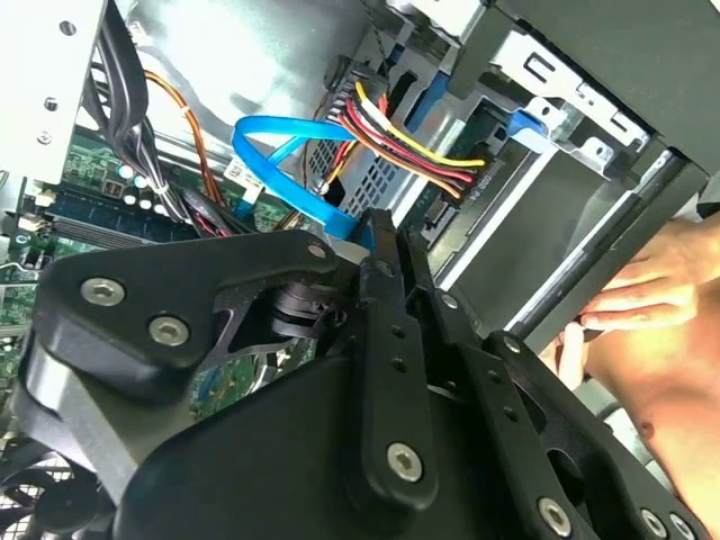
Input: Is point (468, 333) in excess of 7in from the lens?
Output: No
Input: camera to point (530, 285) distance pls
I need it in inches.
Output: 8.5
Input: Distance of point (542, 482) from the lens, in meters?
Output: 0.070
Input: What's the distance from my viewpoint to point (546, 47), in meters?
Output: 0.135
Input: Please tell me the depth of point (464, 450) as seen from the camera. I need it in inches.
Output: 3.1
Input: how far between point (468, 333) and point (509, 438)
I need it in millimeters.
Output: 41
